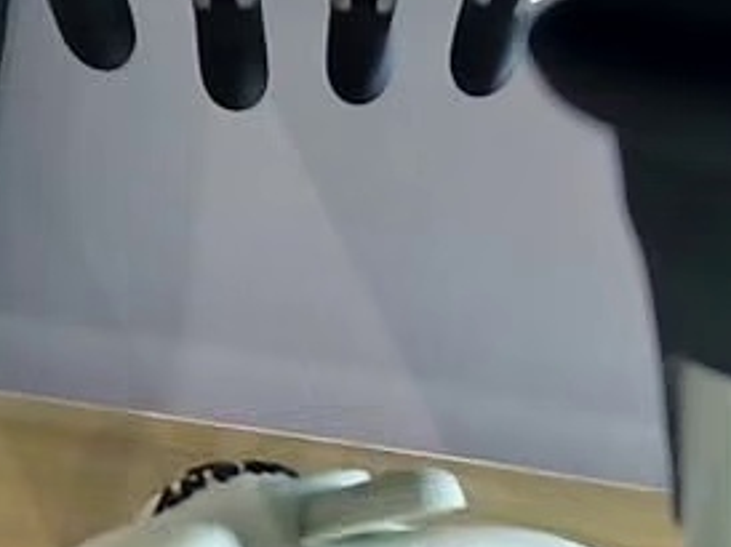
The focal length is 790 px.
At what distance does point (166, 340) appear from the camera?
0.632 ft

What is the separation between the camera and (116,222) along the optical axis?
196mm

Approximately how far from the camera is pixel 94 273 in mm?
193

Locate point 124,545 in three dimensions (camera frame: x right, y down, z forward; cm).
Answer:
(-1.8, 2.0, 5.7)

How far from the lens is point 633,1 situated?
49 millimetres

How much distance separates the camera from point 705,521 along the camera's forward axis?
0.06 metres

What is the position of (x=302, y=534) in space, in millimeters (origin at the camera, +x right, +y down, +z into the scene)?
(-5, 19, 57)

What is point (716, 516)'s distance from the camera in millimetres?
63

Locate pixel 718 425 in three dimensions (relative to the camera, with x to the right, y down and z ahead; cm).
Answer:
(2.6, 1.1, 6.0)

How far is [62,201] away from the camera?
19.4 centimetres

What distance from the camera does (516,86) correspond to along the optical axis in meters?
0.22

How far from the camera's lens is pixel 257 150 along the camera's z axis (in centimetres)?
20.4
